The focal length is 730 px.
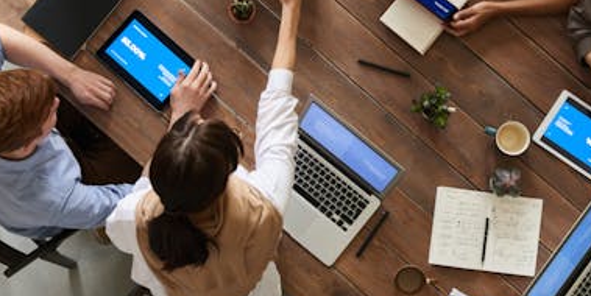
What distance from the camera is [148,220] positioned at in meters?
1.72

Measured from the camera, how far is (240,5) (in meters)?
2.15

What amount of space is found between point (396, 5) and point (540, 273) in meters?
0.89

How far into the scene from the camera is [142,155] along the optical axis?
7.20 feet

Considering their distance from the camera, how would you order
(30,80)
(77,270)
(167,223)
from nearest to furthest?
(167,223) < (30,80) < (77,270)

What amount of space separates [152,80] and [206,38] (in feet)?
0.65

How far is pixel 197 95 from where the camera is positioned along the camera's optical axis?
214cm

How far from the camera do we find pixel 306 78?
215 cm

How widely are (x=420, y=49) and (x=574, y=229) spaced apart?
0.70 metres

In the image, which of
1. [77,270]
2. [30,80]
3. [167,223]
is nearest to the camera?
[167,223]

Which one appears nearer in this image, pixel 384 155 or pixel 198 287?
pixel 198 287

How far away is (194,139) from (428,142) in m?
0.80

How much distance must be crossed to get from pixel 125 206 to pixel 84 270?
124 cm

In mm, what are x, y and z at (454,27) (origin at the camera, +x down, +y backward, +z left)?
(-359, -2113, -470)

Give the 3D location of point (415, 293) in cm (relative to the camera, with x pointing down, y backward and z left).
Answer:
(41, -204, -34)

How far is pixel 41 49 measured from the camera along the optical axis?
2.19 meters

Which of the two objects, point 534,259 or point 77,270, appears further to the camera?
point 77,270

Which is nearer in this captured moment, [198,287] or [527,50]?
[198,287]

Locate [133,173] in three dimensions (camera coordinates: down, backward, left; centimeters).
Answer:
(8, -251, 53)

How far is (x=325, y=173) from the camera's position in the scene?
2093 mm

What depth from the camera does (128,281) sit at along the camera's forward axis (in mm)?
3005

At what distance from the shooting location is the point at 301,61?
2158 millimetres

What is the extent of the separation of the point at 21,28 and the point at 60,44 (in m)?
0.13
